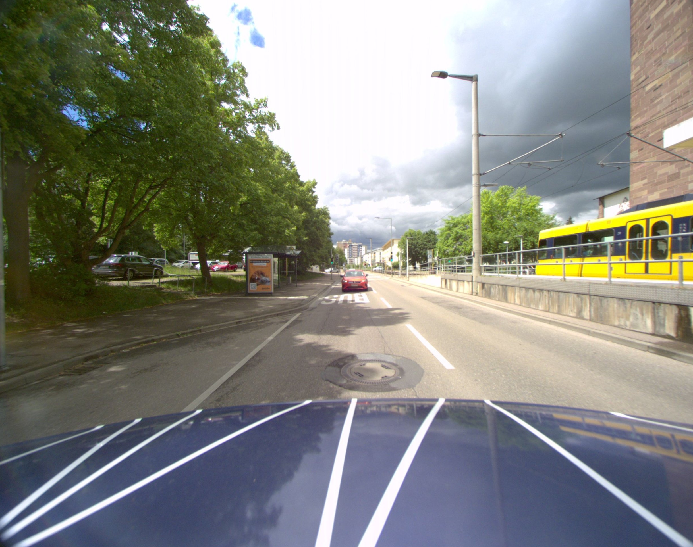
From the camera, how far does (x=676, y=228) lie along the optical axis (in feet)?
26.8

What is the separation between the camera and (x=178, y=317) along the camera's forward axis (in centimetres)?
886

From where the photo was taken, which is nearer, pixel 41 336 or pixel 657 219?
pixel 41 336

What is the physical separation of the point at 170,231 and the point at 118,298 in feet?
30.5

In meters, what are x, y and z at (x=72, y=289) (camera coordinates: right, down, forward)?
(-8.70, 0.50, 8.55)

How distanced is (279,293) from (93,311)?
26.8 feet

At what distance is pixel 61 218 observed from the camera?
331 inches

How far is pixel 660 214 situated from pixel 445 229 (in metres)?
36.2

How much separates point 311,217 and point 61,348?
23.2 m

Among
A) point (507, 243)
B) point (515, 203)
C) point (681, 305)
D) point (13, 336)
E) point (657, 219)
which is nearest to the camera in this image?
point (681, 305)

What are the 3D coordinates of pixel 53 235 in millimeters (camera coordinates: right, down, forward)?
(-9336, -1234, 8579)

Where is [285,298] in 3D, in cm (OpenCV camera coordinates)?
(-316, 128, 1360)

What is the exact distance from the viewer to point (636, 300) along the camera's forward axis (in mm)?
4589

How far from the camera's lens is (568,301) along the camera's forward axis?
20.1 ft

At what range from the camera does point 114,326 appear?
7582 mm

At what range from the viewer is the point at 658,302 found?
4.24 m

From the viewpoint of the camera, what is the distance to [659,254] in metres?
10.4

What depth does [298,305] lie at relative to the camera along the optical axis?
11.1 meters

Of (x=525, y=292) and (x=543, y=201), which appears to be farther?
(x=543, y=201)

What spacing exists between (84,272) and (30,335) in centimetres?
362

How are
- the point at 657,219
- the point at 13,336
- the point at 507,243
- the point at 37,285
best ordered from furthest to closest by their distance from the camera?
the point at 507,243 → the point at 657,219 → the point at 37,285 → the point at 13,336

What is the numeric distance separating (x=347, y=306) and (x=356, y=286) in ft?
20.2

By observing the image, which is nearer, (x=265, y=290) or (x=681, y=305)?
(x=681, y=305)
